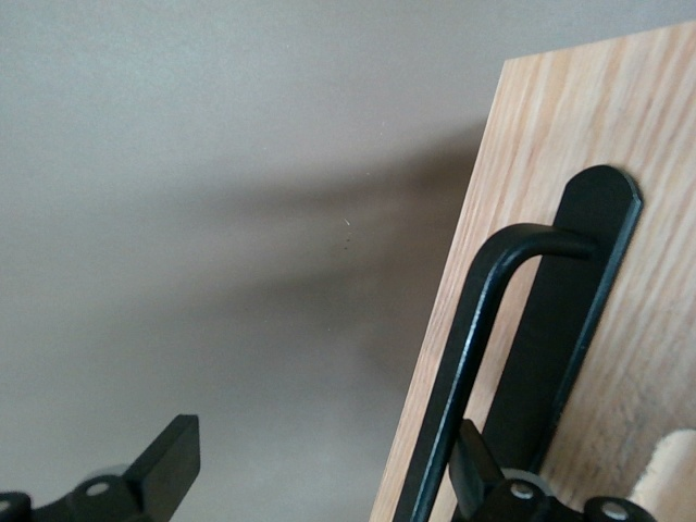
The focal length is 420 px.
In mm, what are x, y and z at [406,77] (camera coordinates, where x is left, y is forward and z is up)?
(-45, 341, 154)

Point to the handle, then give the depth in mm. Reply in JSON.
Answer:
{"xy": [479, 315], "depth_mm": 122}

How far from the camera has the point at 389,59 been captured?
0.334m

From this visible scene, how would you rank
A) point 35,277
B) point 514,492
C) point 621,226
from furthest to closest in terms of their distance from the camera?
point 35,277
point 621,226
point 514,492

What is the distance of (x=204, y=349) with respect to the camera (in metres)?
0.382

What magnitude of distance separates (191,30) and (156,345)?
0.837ft

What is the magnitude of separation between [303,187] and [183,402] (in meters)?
0.232

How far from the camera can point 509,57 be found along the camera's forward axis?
1.159ft

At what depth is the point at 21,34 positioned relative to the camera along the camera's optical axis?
28.0 centimetres

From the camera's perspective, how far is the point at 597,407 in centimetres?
13.0

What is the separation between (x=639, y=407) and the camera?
11.8cm

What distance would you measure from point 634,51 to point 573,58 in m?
0.026

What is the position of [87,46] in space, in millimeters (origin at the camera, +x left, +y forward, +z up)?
(182, 290, 152)

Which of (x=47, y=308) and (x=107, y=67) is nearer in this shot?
(x=107, y=67)

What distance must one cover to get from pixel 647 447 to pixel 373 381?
33.0 centimetres

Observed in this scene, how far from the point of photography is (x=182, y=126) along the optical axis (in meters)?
0.318

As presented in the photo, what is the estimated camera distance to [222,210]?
1.132 ft

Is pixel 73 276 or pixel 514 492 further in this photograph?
pixel 73 276
